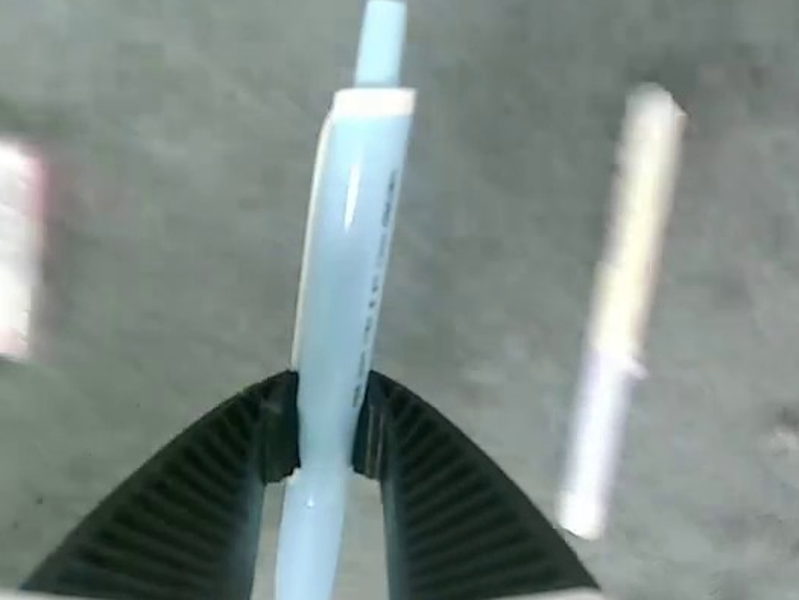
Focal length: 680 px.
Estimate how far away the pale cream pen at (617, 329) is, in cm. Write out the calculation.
Real size ≈ 14.9 cm
Opposite edges: (582, 536), (659, 87)
Size in pixels = √((659 - 582)² + (536 - 87)²) = 456 px
Distance from the camera = focal length × real size / size in pixels = 680 × 14.9 / 456 = 22.2 cm
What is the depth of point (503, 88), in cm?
18.4
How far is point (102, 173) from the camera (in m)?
0.189
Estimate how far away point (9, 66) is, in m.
0.179
